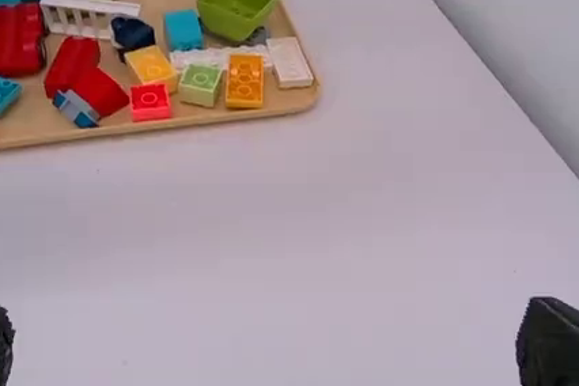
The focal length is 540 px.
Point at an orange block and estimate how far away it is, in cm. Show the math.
Location: (243, 89)
Endpoints: (227, 81), (262, 81)
Apparent span = 262 - 227 = 35 px
Real span ≈ 3.2 cm
Depth = focal length × real span / apparent span = 540 × 3.2 / 35 = 49.4 cm
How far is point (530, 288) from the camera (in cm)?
38.2
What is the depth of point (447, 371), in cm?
33.6
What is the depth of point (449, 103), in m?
0.516
